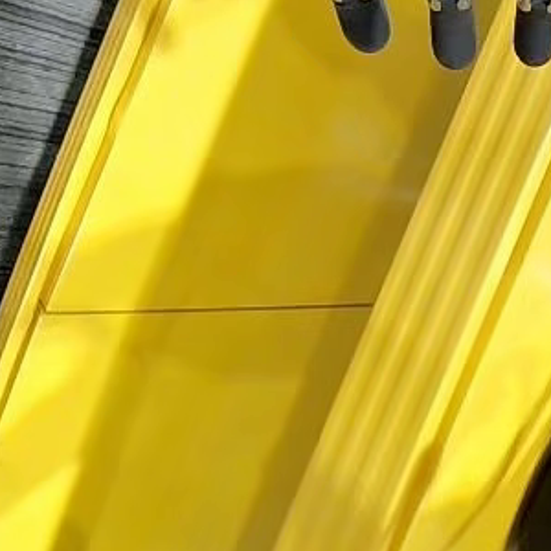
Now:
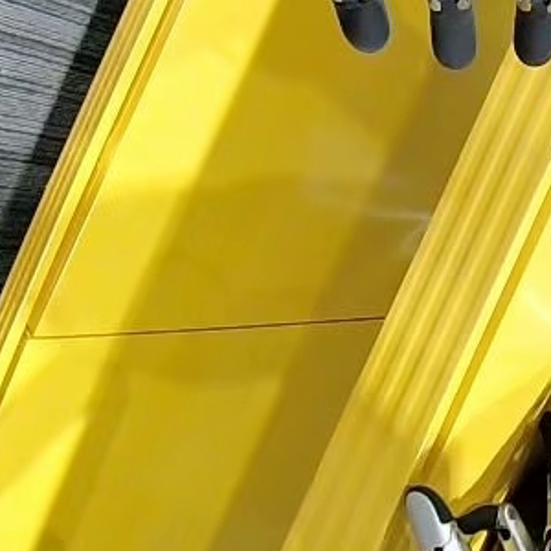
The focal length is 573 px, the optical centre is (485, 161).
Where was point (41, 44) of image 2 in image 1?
[55, 19]
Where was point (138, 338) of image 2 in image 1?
[156, 316]
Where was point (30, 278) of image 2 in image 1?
[40, 250]
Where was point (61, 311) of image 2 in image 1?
[73, 285]
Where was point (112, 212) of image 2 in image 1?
[123, 181]
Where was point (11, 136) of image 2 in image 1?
[29, 114]
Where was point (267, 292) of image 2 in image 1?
[289, 271]
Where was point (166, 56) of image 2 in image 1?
[173, 14]
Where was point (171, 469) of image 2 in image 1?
[195, 455]
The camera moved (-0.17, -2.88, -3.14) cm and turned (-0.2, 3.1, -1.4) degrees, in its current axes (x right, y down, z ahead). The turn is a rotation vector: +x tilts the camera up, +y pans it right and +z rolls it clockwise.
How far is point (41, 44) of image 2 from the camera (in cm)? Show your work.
Match in image 1: (55, 19)
Lens distortion: small
Without the rotation = (55, 19) rotated by (0.2, -3.1, 1.4) degrees = (8, -1)
Shift in y = -1 - 44 = -45 px
Pixels from centre = -1 - 161 = -162 px
Depth = (focal length × move down - pixels from centre × move ahead) / shift = (573 × (-2.88) - (-162) × (-3.14)) / (-45) = (-1650.24 - 508.68) / (-45) = -2158.92 / (-45) = 48.0 cm
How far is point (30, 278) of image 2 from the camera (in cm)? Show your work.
Match in image 1: (40, 250)
Lens distortion: small
Without the rotation = (40, 250) rotated by (0.2, -3.1, 1.4) degrees = (-14, 240)
Shift in x = -14 - 30 = -44 px
Pixels from centre = -14 - 485 = -499 px
Depth = (focal length × move right - pixels from centre × move ahead) / shift = (573 × (-0.17) - (-499) × (-3.14)) / (-44) = (-97.41 - 1566.86) / (-44) = -1664.27 / (-44) = 37.8 cm
